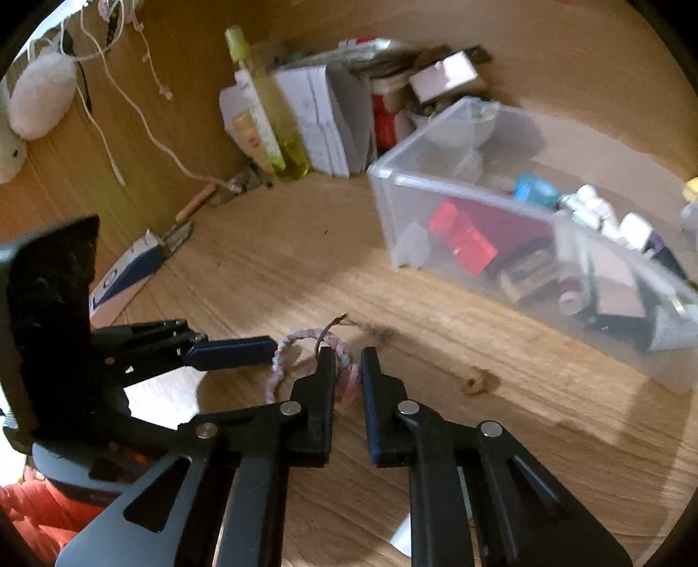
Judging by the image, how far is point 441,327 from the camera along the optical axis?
5.92 inches

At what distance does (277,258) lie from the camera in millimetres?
231

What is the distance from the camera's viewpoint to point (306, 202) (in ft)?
0.909

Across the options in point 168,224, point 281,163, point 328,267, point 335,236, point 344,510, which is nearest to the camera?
point 344,510

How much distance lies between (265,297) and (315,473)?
136 millimetres

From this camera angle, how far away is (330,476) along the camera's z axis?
0.114 meters

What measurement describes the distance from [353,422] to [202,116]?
1.441 feet

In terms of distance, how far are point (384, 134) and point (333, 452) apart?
12.07 inches

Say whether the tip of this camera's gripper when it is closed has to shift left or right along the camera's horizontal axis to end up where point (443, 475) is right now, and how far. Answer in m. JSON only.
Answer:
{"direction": "right", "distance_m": 0.023}

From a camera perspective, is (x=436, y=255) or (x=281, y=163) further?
(x=281, y=163)

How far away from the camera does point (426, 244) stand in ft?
0.504

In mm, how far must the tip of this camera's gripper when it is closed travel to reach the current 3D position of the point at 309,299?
74

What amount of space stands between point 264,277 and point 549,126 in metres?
0.282

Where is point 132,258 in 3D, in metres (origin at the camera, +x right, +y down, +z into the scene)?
(-0.277, -0.041, 0.271)

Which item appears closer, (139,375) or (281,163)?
(139,375)

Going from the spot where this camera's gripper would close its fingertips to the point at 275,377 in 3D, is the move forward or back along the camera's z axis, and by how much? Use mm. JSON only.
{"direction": "forward", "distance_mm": 28}

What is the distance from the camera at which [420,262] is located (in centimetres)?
17.3

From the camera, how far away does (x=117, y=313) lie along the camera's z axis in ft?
0.857

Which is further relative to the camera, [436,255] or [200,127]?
[200,127]

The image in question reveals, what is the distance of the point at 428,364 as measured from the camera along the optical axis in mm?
139

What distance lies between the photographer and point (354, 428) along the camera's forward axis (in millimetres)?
128

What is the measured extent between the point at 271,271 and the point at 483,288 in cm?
16.5

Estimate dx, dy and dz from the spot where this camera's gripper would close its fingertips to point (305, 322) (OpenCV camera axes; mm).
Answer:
(-28, -15, 51)

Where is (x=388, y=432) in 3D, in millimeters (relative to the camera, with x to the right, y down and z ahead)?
(13, 42, 71)

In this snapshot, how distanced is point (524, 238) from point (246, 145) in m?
0.354

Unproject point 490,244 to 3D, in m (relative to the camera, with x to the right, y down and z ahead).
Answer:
(0.073, -0.023, 0.119)

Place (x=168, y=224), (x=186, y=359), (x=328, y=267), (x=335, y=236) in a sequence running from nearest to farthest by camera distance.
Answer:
(x=186, y=359), (x=328, y=267), (x=335, y=236), (x=168, y=224)
